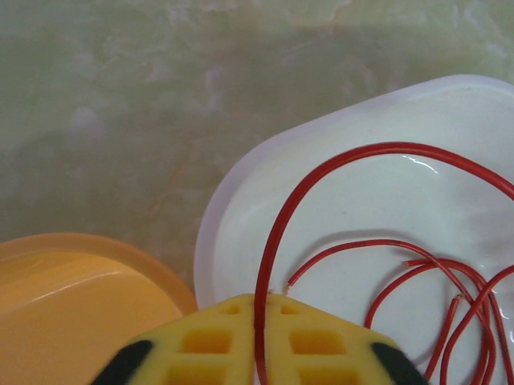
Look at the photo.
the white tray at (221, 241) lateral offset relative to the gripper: 13 millimeters to the left.
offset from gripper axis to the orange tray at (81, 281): 83 millimeters to the left; 34 millimeters down.
